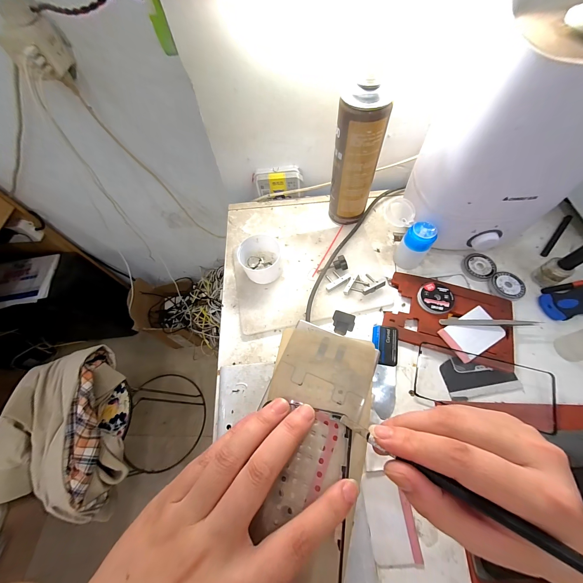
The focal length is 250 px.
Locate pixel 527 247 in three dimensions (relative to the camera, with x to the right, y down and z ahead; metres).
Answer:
(0.394, -0.074, 0.421)

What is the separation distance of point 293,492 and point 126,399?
678mm

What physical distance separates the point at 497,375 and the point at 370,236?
0.895ft

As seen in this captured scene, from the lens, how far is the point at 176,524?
0.140m

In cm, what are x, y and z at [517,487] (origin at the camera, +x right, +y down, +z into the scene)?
(11.4, 9.9, 12.7)

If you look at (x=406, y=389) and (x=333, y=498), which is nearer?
(x=333, y=498)

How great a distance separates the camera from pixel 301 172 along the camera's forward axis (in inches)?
18.94

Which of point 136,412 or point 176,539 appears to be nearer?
point 176,539

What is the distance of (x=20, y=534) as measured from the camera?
805 millimetres

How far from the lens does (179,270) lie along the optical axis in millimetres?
1090

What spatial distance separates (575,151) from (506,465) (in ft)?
1.089

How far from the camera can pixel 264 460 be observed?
15.2cm

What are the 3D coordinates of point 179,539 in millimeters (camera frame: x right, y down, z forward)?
(-60, 133, 135)

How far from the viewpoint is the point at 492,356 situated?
13.27 inches

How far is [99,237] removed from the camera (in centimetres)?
85.7

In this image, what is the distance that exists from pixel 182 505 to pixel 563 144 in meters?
0.452

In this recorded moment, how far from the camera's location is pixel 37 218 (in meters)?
0.773

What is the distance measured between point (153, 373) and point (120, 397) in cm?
48.2

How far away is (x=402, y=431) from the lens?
6.26 inches

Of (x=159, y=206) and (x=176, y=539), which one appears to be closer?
(x=176, y=539)

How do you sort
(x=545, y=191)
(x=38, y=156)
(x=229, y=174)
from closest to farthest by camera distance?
(x=545, y=191), (x=229, y=174), (x=38, y=156)

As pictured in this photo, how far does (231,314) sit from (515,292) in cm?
43.3

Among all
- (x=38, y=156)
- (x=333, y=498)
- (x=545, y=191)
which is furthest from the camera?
(x=38, y=156)
